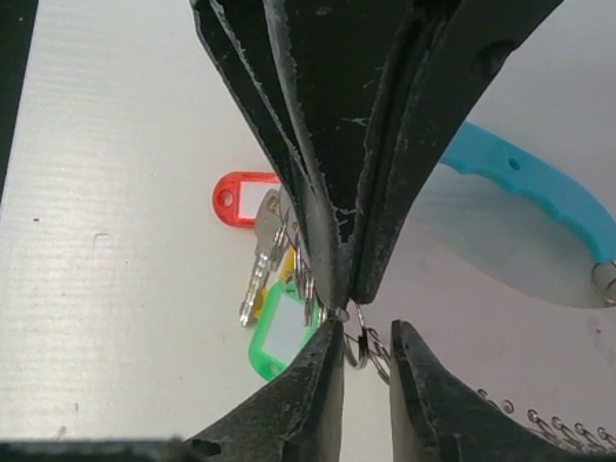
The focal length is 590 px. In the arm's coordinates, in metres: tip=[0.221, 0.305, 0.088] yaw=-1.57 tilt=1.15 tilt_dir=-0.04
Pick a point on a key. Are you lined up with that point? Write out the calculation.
Key: at (267, 223)
Spot straight below the gripper: (348, 365)
Error right in the picture ≈ -0.033 m
Error up in the picture ≈ 0.055 m
Picture right, in the arm's axes = (cos(yaw), sin(yaw)) = (cos(-1.57), sin(-1.57)) = (0.001, -1.000)
Picture up, in the arm's axes = (-sin(yaw), cos(yaw)) = (1.000, 0.001)
Move = error right × picture right + error up × picture up = -0.033 × (0.001, -1.000) + 0.055 × (1.000, 0.001) = (0.055, 0.033) m
Goal = tip + move = (0.221, 0.305) + (0.055, 0.033) = (0.276, 0.338) m
Distance to move = √(0.055² + 0.033²) = 0.064 m
Lined up (within 0.02 m)? 0.064 ≥ 0.02, so no
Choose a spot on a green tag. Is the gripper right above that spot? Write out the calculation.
Green tag: at (283, 333)
Spot straight below the gripper: (348, 365)
Error right in the picture ≈ -0.025 m
Error up in the picture ≈ 0.012 m
Picture right, in the arm's axes = (cos(yaw), sin(yaw)) = (cos(-1.57), sin(-1.57)) = (0.001, -1.000)
Picture up, in the arm's axes = (-sin(yaw), cos(yaw)) = (1.000, 0.001)
Move = error right × picture right + error up × picture up = -0.025 × (0.001, -1.000) + 0.012 × (1.000, 0.001) = (0.012, 0.025) m
Goal = tip + move = (0.221, 0.305) + (0.012, 0.025) = (0.233, 0.330) m
Distance to move = √(0.012² + 0.025²) = 0.028 m
Lined up (within 0.02 m)? 0.028 ≥ 0.02, so no
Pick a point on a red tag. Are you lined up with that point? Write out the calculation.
Red tag: at (244, 186)
Spot straight below the gripper: (348, 365)
Error right in the picture ≈ -0.044 m
Error up in the picture ≈ 0.073 m
Picture right, in the arm's axes = (cos(yaw), sin(yaw)) = (cos(-1.57), sin(-1.57)) = (0.001, -1.000)
Picture up, in the arm's axes = (-sin(yaw), cos(yaw)) = (1.000, 0.001)
Move = error right × picture right + error up × picture up = -0.044 × (0.001, -1.000) + 0.073 × (1.000, 0.001) = (0.073, 0.044) m
Goal = tip + move = (0.221, 0.305) + (0.073, 0.044) = (0.294, 0.349) m
Distance to move = √(0.073² + 0.044²) = 0.085 m
Lined up (within 0.02 m)? 0.085 ≥ 0.02, so no
